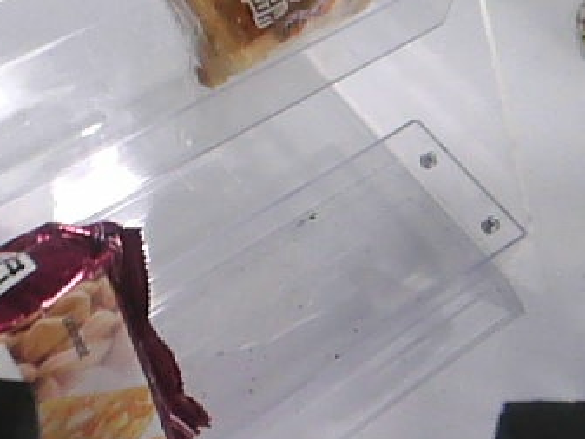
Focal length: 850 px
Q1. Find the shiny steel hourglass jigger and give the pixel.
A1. Not in this picture

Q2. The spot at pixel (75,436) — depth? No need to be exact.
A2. Approximately 28 centimetres

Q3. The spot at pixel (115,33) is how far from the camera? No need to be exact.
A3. Approximately 47 centimetres

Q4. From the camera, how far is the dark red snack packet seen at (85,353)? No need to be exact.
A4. Approximately 26 centimetres

